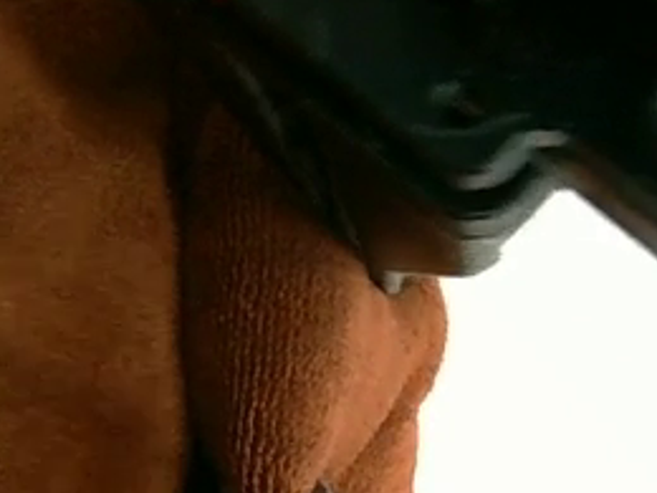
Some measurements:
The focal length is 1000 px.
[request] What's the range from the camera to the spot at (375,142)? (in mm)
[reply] 81
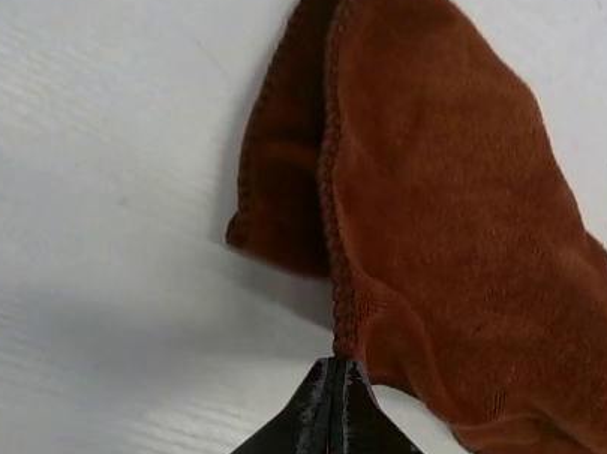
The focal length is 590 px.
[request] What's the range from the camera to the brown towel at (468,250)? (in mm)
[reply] 207
